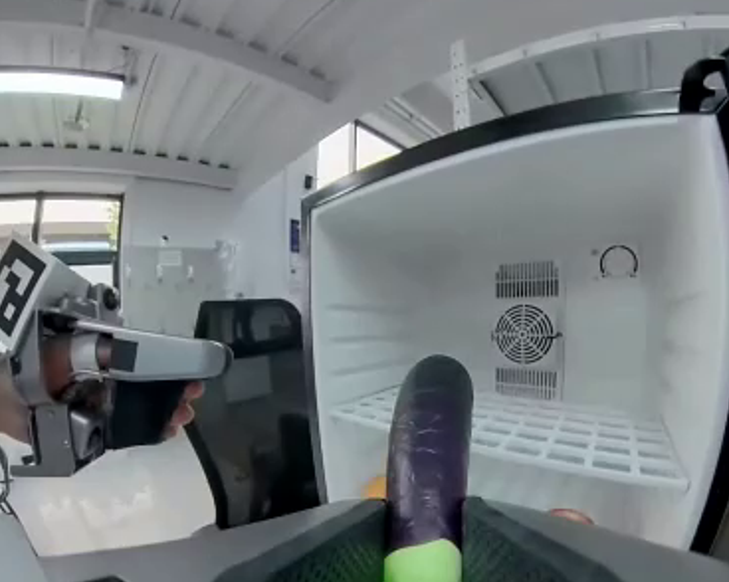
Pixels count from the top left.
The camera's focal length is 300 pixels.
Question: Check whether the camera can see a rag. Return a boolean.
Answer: False

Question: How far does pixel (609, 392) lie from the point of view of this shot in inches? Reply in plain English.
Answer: Pixel (609, 392) is at a depth of 10.8 inches.

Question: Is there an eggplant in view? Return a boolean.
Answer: True

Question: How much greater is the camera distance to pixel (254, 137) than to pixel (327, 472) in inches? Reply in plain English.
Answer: Measured from the camera, pixel (254, 137) sits behind pixel (327, 472) by 103.8 inches.

